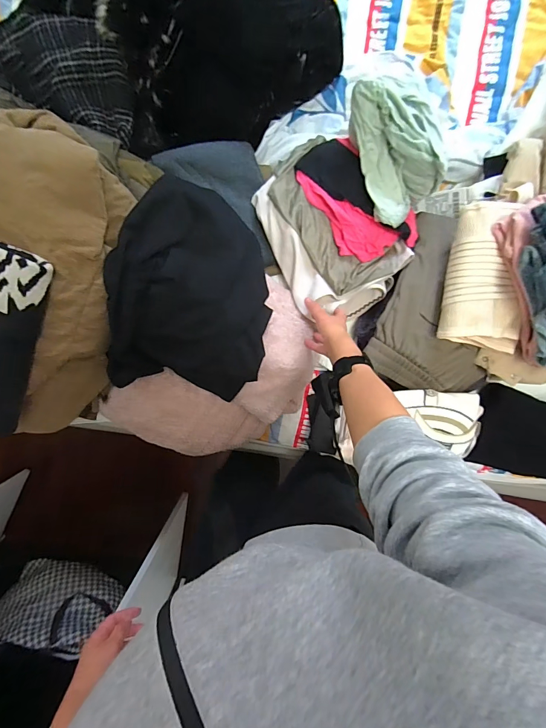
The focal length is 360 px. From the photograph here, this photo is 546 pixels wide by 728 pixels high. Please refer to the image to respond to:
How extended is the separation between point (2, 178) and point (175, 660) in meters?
0.607

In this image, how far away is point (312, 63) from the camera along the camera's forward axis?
0.729m

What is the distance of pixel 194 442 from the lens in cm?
79.4

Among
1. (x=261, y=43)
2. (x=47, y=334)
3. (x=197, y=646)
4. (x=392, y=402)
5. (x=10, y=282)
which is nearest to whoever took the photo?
(x=197, y=646)

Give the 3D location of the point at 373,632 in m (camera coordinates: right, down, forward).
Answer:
(0.057, 0.153, 0.202)

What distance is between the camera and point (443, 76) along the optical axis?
0.734m

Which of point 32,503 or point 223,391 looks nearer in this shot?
point 223,391

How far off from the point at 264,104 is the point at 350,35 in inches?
11.02

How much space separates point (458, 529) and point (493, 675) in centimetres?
9.8

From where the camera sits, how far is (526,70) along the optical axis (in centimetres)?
76.7

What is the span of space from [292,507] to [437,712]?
0.588 metres

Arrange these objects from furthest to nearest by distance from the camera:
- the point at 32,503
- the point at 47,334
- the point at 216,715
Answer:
the point at 32,503, the point at 47,334, the point at 216,715

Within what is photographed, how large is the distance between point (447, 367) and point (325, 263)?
0.323 m

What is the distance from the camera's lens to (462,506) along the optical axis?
0.246 metres

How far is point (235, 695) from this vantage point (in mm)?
210

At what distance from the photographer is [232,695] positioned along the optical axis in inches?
8.27

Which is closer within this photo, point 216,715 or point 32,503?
point 216,715

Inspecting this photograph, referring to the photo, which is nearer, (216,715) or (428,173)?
(216,715)

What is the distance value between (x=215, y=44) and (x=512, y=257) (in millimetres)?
635

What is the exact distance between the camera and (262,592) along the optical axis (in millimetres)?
249

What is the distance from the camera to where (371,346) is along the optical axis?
0.699 metres

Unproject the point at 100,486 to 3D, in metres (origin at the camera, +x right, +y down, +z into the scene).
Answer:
(-0.750, 0.532, 1.548)

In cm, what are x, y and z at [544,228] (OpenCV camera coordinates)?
(39.8, -19.9, 52.2)
